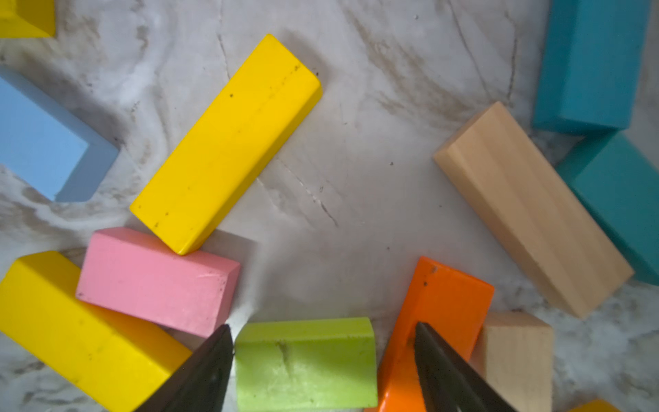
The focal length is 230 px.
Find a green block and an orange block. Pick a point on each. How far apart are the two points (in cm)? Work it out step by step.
Green block: at (305, 364), depth ≈ 9.9 cm
Orange block: at (447, 299), depth ≈ 9.7 cm
Difference in the image plane ≈ 6.5 cm
Depth difference = 9.9 - 9.7 = 0.2 cm
Total distance = sqrt(difference in the image plane^2 + depth difference^2) = sqrt(6.5^2 + 0.2^2) = 6.5 cm
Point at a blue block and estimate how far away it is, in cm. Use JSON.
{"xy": [53, 150], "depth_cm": 9.4}
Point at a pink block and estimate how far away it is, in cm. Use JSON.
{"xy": [170, 289], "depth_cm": 9.7}
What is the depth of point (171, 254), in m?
0.098
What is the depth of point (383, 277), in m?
0.111
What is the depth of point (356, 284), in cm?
11.1
